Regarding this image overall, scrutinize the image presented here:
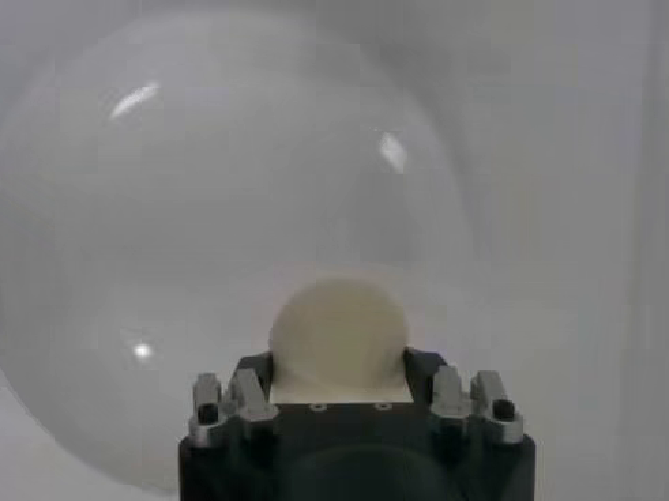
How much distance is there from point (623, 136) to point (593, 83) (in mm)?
51

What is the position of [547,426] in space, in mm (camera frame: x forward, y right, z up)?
(374, 177, -147)

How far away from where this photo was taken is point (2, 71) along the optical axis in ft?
0.84

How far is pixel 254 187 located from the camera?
29.3 centimetres

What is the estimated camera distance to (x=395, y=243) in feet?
1.05

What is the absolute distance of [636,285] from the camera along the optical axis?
1.270 ft

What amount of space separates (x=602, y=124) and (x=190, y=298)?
34.4cm

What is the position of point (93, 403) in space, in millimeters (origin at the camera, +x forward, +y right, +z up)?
(274, -152, -97)

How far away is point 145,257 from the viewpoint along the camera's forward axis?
0.28m

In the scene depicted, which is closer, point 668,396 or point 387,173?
point 387,173

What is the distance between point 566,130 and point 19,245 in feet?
1.27

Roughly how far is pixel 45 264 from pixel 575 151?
386 millimetres

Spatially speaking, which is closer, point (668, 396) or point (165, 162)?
point (165, 162)

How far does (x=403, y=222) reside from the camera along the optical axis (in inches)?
12.62

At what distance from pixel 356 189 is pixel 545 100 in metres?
0.17

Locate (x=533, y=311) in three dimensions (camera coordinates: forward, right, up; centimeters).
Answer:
(36.1, 15.8, -4.8)

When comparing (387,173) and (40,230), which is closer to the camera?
(40,230)

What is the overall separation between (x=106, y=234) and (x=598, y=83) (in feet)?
1.25

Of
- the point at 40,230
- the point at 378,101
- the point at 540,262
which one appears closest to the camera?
the point at 40,230

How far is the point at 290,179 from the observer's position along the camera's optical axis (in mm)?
298

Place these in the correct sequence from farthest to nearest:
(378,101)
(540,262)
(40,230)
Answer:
(540,262) > (378,101) > (40,230)

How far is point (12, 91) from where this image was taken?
25.8 cm

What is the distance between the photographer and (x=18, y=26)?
0.26m
